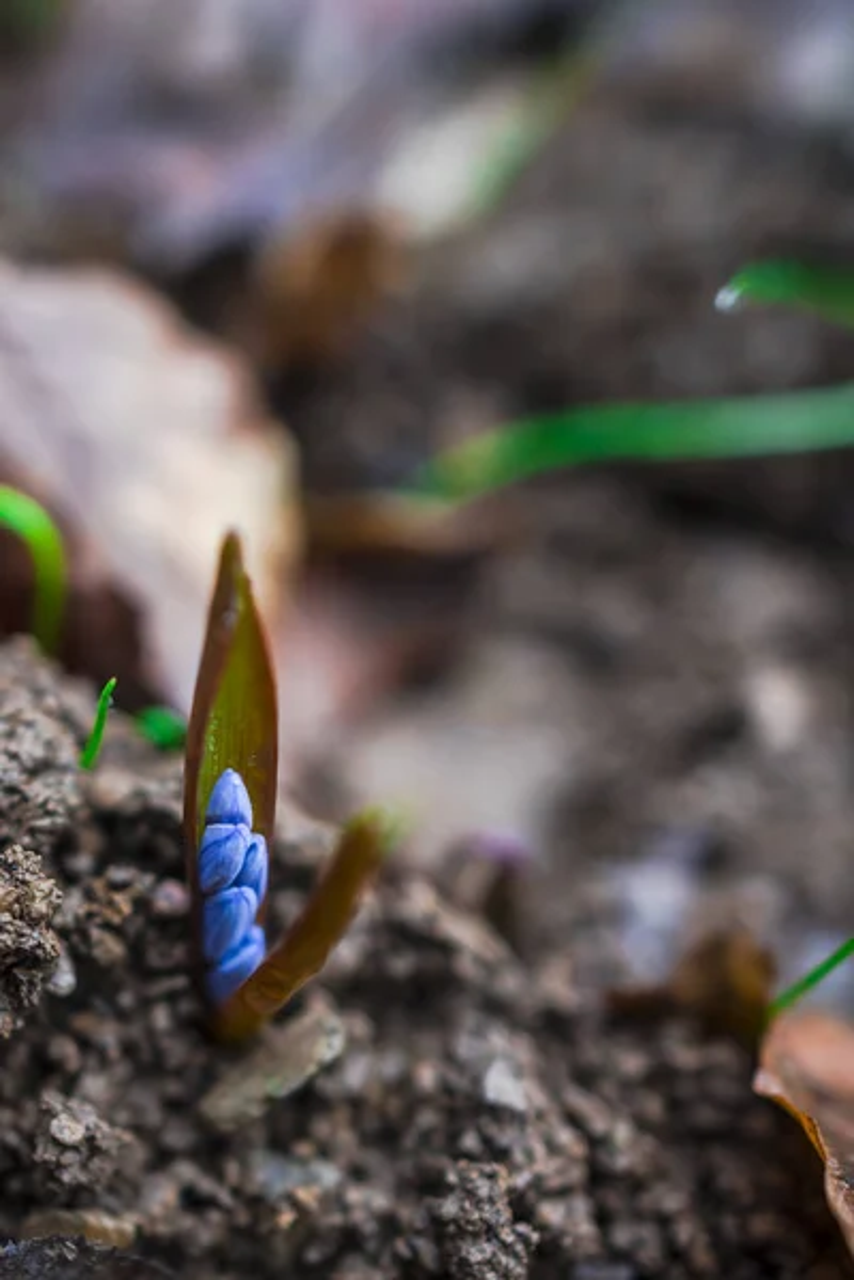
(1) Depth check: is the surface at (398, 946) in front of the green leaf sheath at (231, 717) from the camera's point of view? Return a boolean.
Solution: false
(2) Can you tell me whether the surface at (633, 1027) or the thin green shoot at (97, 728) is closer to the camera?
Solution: the thin green shoot at (97, 728)
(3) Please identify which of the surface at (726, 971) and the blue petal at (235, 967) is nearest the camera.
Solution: the blue petal at (235, 967)
